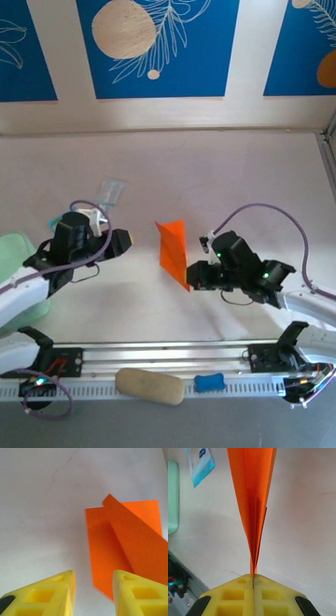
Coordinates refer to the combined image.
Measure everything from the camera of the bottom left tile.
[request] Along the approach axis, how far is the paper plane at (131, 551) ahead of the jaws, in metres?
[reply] about 0.080 m
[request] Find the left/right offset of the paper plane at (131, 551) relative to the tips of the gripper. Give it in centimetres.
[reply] 4.5 cm right
